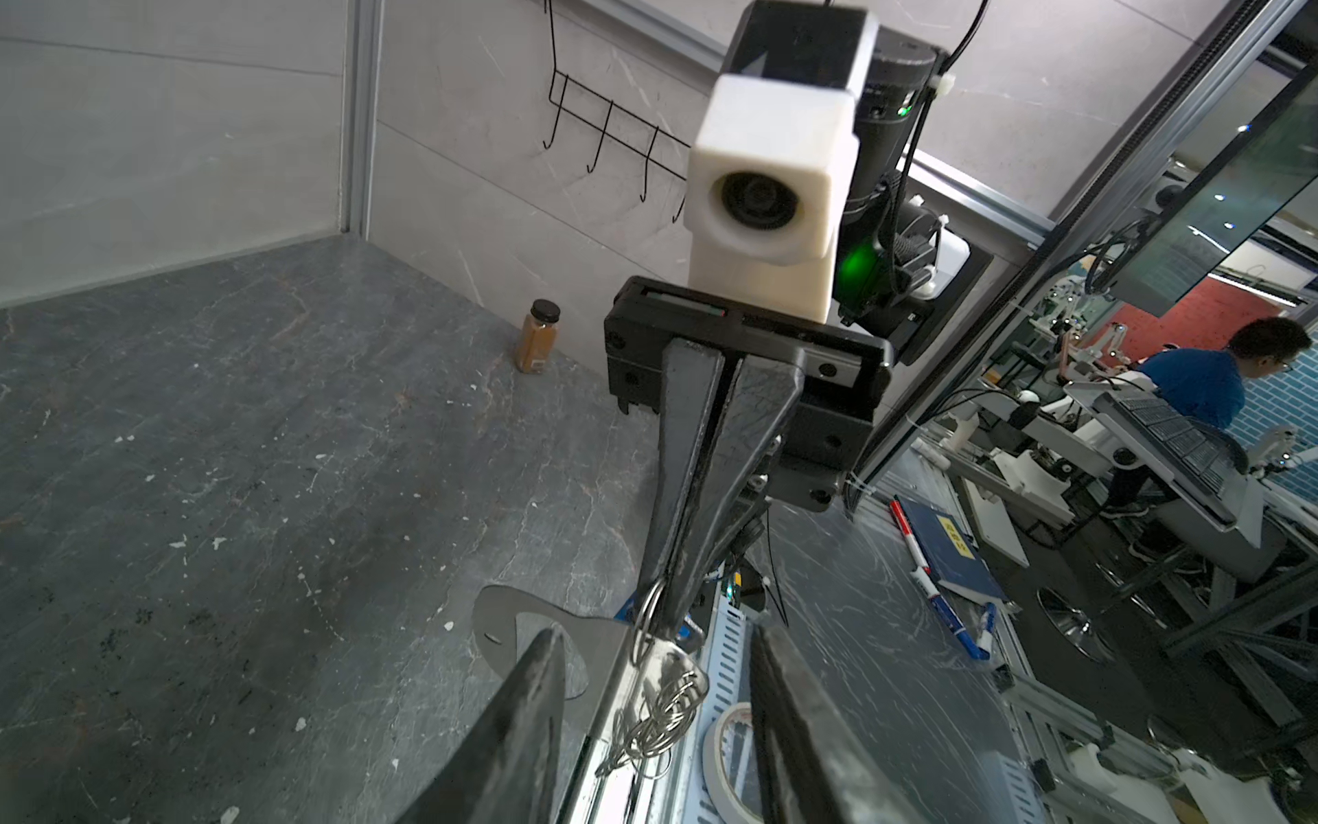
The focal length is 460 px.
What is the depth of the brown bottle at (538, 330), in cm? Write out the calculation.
Physical size ≈ 11.2 cm
Endpoints: (528, 372), (547, 300)
Size in the image = √((547 - 528)² + (372 - 300)²) = 74 px
Distance = focal length · physical size / size in the image = 460 · 11.2 / 74 = 69.6 cm
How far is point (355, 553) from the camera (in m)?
0.430
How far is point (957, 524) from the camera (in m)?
0.888
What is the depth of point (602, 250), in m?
0.784
